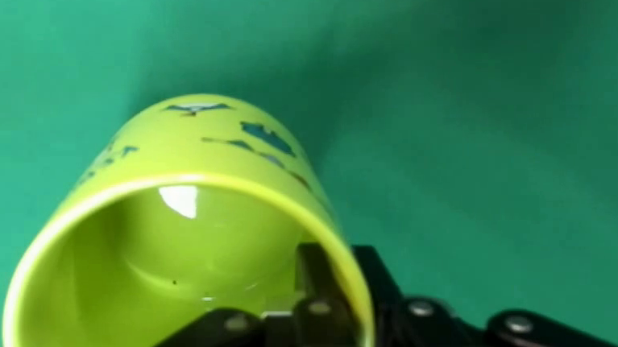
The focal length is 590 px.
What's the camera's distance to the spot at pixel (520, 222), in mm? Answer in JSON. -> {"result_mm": 268}
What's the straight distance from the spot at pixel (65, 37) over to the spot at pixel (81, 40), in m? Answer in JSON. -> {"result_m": 0.007}
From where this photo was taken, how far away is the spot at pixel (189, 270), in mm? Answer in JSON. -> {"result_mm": 217}
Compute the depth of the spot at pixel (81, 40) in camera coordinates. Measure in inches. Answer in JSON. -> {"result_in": 9.2}
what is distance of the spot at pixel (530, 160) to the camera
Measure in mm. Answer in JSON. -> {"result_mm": 259}
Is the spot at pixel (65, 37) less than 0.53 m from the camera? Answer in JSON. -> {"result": true}
